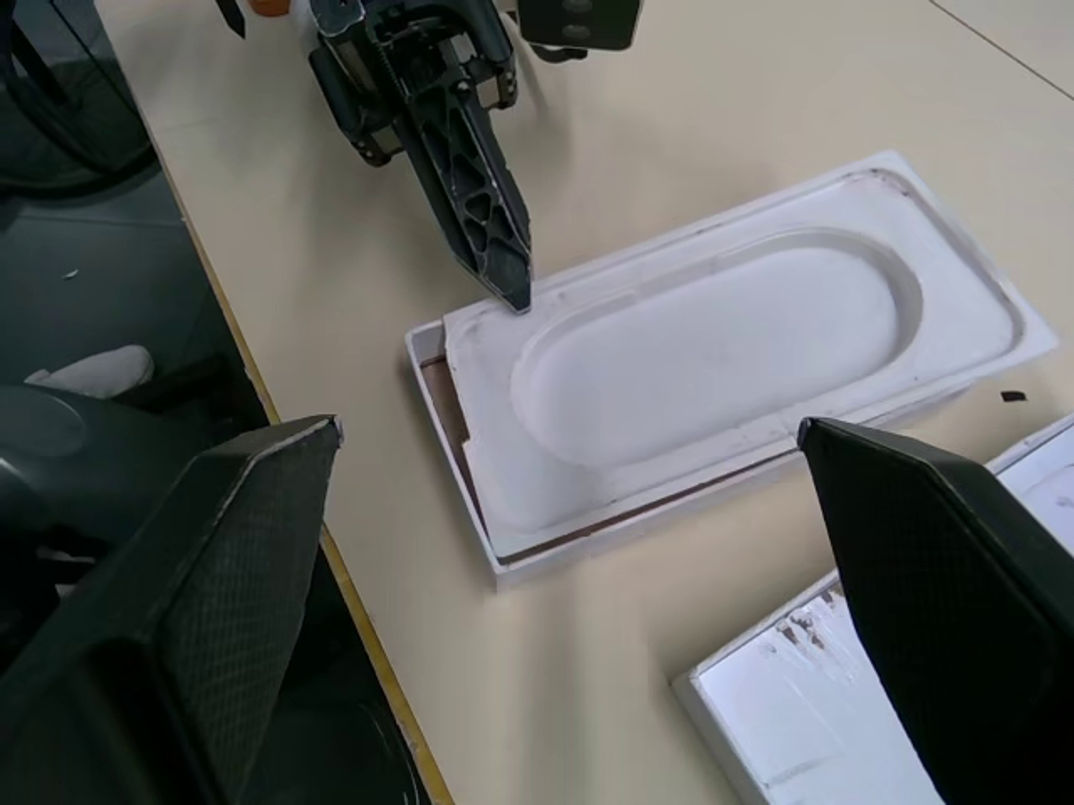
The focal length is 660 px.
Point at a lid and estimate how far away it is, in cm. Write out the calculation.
Location: (561, 386)
Opposite edges: (470, 439), (978, 251)
Span in the image = √((978 - 470)² + (439 - 251)²) = 542 px
Actual span ≈ 17.4 cm
Depth = focal length × actual span / span in the image = 660 × 17.4 / 542 = 21.2 cm
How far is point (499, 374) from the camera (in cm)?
22.1
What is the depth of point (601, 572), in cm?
20.9
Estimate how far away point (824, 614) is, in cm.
18.9
